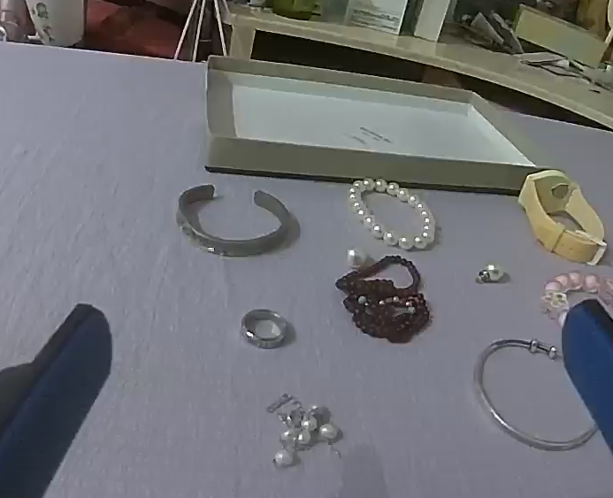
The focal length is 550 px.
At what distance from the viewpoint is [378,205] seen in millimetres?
381

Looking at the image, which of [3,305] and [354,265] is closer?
[3,305]

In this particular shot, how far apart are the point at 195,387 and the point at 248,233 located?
121 millimetres

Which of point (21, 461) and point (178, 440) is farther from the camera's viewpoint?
point (178, 440)

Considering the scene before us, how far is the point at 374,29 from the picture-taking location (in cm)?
94.7

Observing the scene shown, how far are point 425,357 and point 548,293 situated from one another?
0.103 metres

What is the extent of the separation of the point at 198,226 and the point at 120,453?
16.0 centimetres

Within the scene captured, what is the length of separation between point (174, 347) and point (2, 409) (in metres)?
0.166

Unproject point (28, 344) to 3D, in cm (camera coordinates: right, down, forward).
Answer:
(-12.3, 4.6, 21.8)

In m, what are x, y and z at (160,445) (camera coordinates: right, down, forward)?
(-0.056, 0.077, 0.196)

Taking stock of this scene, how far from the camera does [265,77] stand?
0.525 meters

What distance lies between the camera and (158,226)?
12.29 inches

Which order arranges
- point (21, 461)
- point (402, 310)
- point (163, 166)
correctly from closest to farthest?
point (21, 461) → point (402, 310) → point (163, 166)

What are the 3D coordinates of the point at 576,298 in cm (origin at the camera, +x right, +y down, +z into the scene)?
(17.3, 3.7, 32.2)

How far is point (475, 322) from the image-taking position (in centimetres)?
29.0

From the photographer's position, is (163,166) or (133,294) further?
(163,166)

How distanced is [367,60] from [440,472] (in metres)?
0.885

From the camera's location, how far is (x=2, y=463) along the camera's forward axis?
69 mm

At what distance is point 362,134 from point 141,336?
30.4 centimetres

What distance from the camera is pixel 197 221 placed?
12.71 inches

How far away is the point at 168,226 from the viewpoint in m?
0.314

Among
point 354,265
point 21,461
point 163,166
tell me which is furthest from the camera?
point 163,166

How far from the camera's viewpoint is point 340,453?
209 millimetres
